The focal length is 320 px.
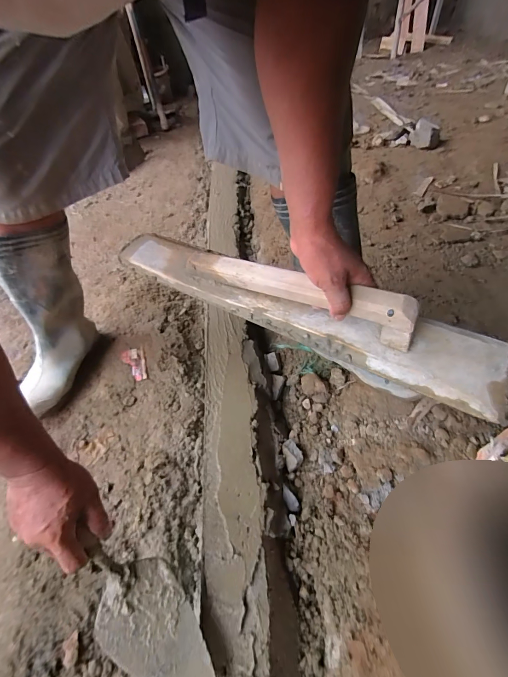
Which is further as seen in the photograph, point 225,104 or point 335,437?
point 335,437

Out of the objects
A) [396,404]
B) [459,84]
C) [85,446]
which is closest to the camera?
[396,404]

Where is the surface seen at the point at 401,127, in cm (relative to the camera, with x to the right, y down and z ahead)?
(66.2, -94.9, 142.0)

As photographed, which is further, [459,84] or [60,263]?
[459,84]

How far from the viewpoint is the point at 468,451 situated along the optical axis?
512 millimetres

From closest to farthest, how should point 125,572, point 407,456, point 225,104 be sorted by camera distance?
1. point 125,572
2. point 225,104
3. point 407,456

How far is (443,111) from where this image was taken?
1.522 meters

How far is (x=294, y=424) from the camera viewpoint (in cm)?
60.2

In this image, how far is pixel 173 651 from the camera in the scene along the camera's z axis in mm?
361

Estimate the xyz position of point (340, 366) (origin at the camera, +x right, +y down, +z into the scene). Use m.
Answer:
(0.179, 0.058, 0.664)

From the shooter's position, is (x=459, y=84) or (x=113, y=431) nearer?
(x=113, y=431)

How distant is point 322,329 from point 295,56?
11.44 inches

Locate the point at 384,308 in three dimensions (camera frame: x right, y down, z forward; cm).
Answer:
(15.0, -3.5, 36.7)

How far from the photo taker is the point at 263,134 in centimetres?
42.4

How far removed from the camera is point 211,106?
0.472m

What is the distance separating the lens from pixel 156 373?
0.733 meters

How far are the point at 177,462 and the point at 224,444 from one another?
0.407 ft

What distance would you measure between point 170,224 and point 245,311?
2.947ft

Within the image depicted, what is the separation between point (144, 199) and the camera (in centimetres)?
136.6

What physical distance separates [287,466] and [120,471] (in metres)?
0.306

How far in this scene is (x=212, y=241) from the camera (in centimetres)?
98.2

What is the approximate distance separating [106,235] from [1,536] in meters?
0.969

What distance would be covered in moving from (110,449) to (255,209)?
0.886 metres
